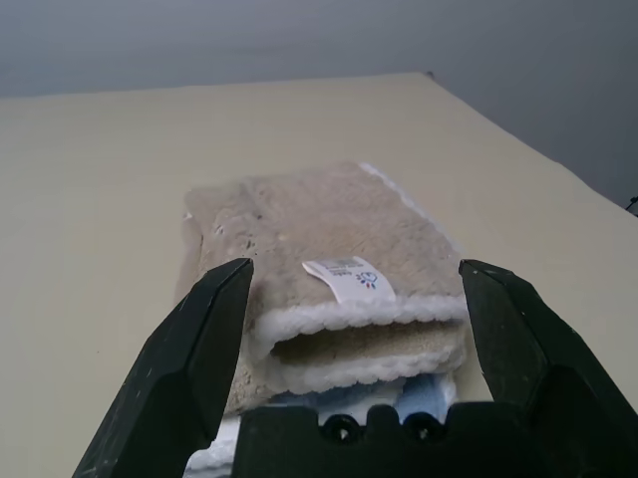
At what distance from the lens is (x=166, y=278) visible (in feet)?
0.933

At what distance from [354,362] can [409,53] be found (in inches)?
34.69

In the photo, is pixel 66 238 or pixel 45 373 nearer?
pixel 45 373

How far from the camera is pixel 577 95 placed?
1018 mm

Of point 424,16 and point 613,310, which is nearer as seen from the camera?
point 613,310

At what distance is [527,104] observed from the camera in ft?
3.297

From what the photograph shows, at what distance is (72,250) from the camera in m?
0.324

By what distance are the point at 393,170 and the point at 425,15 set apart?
59.9 centimetres

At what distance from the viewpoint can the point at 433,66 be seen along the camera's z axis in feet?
2.962

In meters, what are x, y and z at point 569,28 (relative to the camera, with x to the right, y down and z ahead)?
(0.604, -0.500, 0.923)

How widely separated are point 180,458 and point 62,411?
15.0 centimetres

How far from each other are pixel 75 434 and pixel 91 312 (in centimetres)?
9.2

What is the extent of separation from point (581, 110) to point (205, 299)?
125.6 cm

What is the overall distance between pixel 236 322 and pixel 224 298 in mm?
12

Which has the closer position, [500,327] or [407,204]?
[500,327]

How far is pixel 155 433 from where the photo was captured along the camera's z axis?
75 millimetres

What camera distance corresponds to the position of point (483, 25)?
0.879 m

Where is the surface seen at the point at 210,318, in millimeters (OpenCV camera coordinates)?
(-25, 19, 95)

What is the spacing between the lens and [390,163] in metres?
0.450

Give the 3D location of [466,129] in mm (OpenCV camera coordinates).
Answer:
(210, -151, 541)

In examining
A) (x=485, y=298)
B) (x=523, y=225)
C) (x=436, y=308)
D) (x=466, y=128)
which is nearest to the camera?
(x=485, y=298)

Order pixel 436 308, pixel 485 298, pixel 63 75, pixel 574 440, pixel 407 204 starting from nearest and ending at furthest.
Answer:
1. pixel 574 440
2. pixel 485 298
3. pixel 436 308
4. pixel 407 204
5. pixel 63 75

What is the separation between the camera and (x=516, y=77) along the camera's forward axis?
3.153 feet
